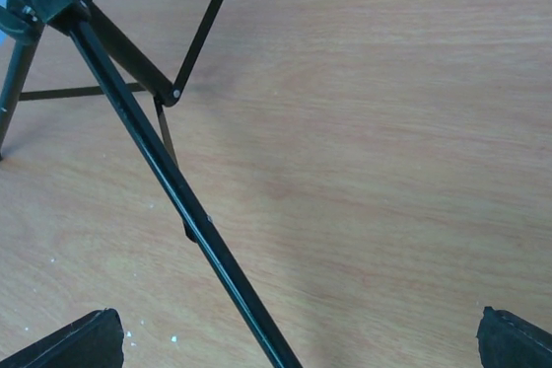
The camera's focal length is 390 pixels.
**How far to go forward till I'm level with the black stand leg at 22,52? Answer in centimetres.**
24.2 centimetres

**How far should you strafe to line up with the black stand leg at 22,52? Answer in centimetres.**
21.6 centimetres left

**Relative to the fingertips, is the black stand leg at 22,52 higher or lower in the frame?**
higher

